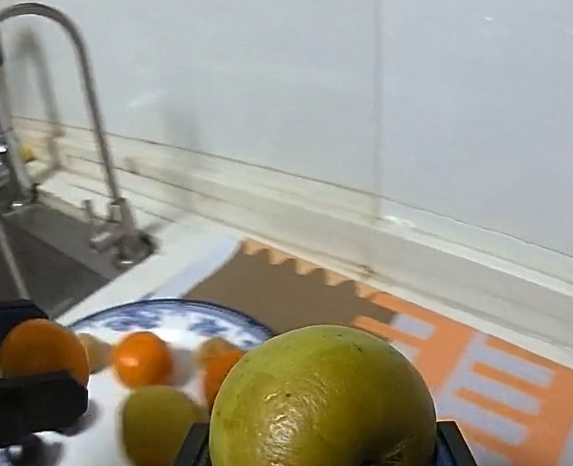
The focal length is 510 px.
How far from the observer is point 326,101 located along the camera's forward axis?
0.38 metres

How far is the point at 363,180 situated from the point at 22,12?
0.30 metres

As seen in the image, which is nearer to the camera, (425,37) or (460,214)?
(425,37)

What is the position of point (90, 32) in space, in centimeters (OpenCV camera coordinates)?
(-22.7, -23.6, 53.1)

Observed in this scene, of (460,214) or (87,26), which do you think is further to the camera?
(87,26)

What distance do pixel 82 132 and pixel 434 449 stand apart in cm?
63.8

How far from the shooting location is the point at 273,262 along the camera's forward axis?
0.42 m

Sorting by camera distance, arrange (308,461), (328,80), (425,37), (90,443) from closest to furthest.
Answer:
1. (308,461)
2. (90,443)
3. (425,37)
4. (328,80)

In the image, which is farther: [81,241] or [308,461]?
[81,241]

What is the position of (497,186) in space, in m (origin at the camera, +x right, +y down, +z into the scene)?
(0.139, -0.033, 0.321)

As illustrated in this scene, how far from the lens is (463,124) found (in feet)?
1.04

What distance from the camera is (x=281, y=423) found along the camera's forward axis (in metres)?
0.09

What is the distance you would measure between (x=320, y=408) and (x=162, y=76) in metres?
0.46

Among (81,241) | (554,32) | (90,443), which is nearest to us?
(554,32)

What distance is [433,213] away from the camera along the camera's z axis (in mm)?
363

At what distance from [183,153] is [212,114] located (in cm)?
6.9

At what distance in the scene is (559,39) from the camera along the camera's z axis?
25.0 centimetres

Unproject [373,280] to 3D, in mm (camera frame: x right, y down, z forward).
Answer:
(69, 37, 400)

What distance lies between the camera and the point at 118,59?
0.52m

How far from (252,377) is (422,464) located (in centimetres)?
4.2

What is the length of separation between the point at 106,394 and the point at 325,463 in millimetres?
262

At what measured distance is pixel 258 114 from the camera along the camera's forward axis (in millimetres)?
430

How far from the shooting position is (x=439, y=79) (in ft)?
1.03
